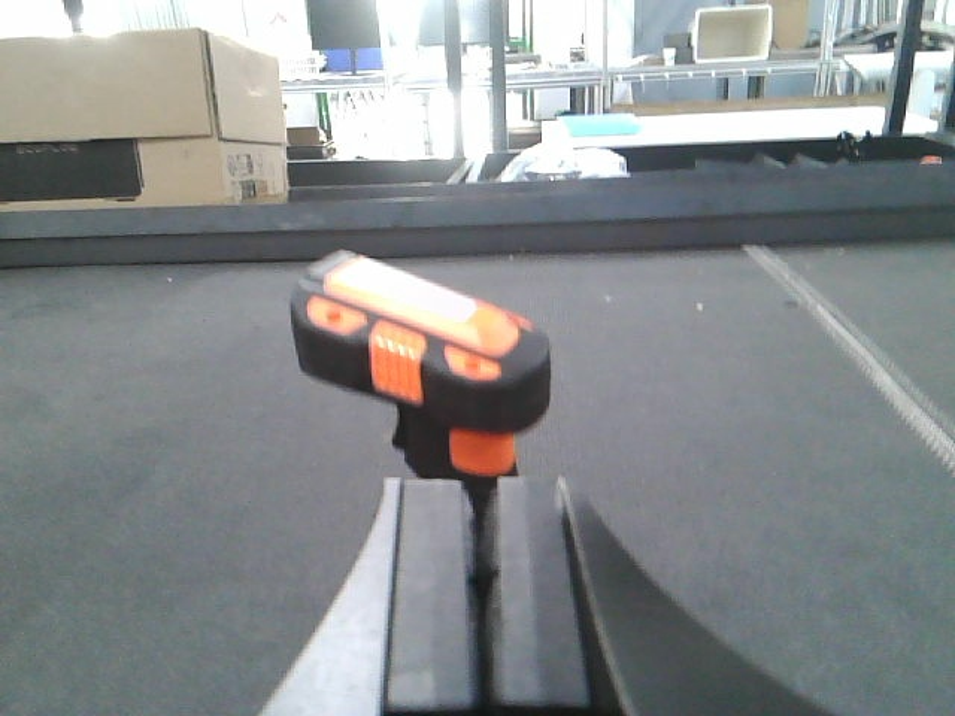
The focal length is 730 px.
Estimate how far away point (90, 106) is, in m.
0.965
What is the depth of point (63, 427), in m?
0.596
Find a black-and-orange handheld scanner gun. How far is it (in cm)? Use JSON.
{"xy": [463, 364], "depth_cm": 27.3}
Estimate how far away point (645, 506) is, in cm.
45.2
